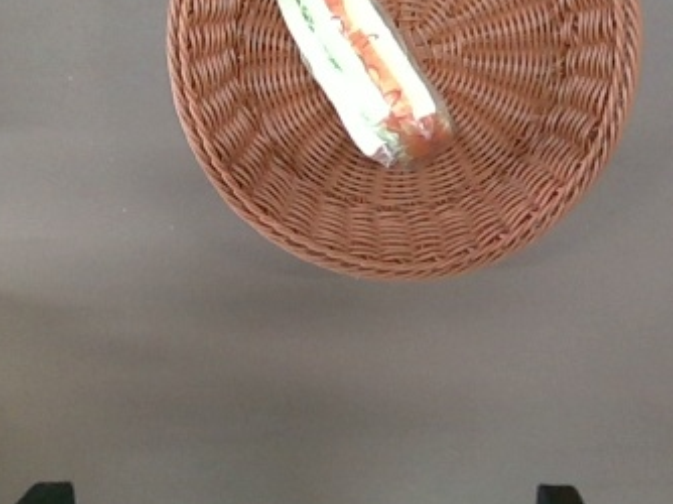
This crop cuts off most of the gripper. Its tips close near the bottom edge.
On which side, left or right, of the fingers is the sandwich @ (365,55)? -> Right.
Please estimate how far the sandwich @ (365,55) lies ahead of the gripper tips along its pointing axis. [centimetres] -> About 30.5 cm.
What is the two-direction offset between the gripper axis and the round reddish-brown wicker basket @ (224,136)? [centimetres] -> 8.2 cm left and 6.5 cm up.
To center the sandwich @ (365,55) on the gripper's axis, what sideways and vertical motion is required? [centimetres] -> 1.1 cm right and 11.2 cm up.
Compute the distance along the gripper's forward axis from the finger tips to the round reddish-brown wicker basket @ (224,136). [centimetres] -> About 36.9 cm.
